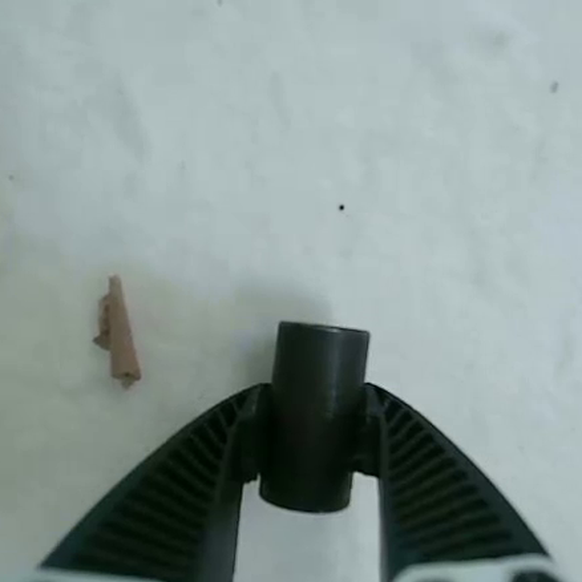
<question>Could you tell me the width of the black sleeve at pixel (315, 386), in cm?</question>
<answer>2 centimeters.</answer>
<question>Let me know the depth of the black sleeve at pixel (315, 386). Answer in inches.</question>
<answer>4 inches.</answer>
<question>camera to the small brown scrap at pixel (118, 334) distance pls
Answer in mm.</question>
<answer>121 millimeters.</answer>
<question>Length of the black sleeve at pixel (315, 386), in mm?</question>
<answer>36 millimeters.</answer>
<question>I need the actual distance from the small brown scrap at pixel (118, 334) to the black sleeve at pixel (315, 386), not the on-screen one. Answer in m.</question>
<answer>0.04 meters.</answer>
